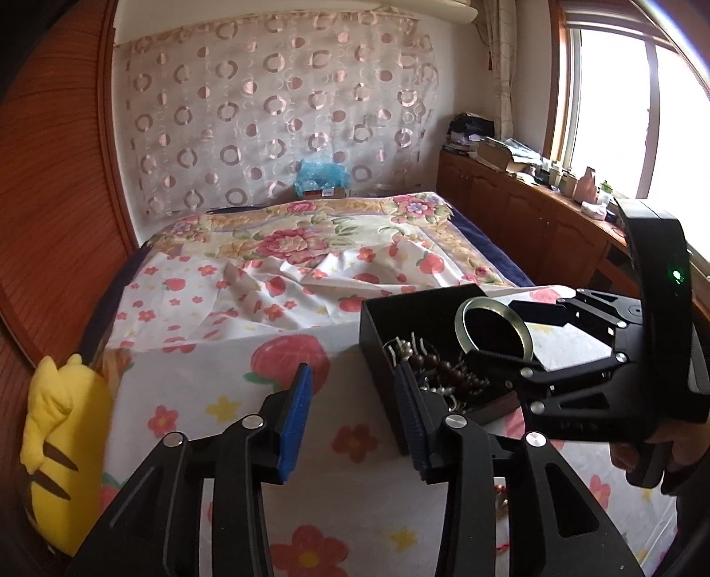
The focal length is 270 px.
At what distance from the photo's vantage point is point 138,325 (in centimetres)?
51.8

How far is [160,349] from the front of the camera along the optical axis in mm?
249

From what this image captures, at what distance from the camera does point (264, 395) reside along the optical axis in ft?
0.731

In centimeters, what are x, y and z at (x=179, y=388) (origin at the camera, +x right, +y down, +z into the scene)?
(-17.0, 8.4, 21.6)

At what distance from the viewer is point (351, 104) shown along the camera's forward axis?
1535mm

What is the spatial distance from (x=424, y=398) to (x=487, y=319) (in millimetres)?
149

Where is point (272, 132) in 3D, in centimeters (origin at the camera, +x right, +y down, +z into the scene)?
(-55.5, -114.5, 152.6)

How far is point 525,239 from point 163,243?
182.5 centimetres

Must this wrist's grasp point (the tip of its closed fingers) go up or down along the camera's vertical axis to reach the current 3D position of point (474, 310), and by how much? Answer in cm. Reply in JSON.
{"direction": "up", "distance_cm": 2.7}

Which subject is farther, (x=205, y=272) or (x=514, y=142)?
(x=514, y=142)

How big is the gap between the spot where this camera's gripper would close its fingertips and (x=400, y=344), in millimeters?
115

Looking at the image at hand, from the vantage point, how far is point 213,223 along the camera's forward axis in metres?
1.079

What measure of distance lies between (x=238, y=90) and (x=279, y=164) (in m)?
0.640

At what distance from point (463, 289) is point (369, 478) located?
195 millimetres

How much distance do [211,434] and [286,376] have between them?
0.292 feet

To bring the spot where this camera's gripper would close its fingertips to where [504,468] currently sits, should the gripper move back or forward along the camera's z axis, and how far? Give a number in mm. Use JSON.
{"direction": "back", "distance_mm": 69}

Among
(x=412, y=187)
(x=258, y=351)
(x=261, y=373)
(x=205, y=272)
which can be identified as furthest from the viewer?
(x=412, y=187)

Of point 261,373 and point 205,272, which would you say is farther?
point 205,272

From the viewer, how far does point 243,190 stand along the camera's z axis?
172.2 cm

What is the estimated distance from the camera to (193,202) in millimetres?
1641

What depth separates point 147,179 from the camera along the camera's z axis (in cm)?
139.0

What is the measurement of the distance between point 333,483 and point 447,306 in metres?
0.193

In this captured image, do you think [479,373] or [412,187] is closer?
[479,373]

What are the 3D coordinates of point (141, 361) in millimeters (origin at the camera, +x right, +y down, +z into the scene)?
(-240, 67, 233)

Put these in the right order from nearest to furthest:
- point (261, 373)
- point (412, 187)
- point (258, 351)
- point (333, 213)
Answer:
point (261, 373)
point (258, 351)
point (333, 213)
point (412, 187)

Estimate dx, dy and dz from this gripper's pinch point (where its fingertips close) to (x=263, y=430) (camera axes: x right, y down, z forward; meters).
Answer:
(-0.027, 0.004, -0.059)

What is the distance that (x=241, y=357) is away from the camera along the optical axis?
0.253 meters
